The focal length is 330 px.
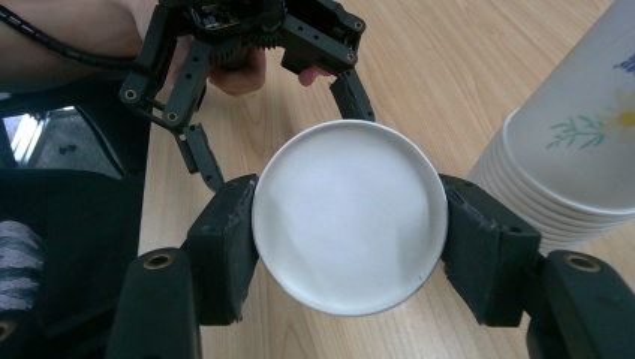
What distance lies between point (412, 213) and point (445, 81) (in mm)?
298

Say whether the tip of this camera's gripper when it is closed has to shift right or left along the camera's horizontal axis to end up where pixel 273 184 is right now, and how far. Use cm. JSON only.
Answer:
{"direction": "left", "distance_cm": 2.1}

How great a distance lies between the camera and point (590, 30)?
4.94 inches

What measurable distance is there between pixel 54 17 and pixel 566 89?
1.192 feet

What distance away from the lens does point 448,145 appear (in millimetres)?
292

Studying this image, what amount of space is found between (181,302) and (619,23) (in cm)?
15.8

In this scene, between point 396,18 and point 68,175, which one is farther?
point 396,18

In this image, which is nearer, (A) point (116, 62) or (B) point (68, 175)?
(A) point (116, 62)

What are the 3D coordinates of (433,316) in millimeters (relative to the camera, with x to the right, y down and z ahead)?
(75, 89, 209)

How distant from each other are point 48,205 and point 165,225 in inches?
6.05

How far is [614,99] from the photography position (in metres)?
0.114

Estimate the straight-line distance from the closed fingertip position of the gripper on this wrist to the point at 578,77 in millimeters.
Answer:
104

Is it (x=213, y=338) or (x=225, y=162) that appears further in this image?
(x=225, y=162)

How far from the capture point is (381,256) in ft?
0.290

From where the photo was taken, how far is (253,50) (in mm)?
229

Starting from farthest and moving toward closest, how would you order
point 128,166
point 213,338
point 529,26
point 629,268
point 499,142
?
1. point 128,166
2. point 529,26
3. point 629,268
4. point 213,338
5. point 499,142

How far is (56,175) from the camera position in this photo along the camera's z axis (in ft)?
1.087

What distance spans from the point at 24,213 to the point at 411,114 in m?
0.378

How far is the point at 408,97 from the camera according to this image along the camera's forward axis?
0.329 metres

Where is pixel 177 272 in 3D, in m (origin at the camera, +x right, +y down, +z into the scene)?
(-0.027, 0.018, 0.062)

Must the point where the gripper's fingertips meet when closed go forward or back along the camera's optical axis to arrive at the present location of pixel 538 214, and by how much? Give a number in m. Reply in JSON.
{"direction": "forward", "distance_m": 0.044}

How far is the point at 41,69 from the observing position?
1.028 ft

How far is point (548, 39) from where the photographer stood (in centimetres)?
38.4

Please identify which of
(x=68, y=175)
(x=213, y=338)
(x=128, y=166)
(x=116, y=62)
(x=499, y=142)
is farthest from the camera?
(x=128, y=166)

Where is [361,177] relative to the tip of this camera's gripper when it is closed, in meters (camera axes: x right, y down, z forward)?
(0.004, -0.007, -0.021)

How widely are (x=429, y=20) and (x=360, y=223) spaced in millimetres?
407

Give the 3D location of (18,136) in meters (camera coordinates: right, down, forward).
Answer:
(-1.055, -0.150, 1.145)
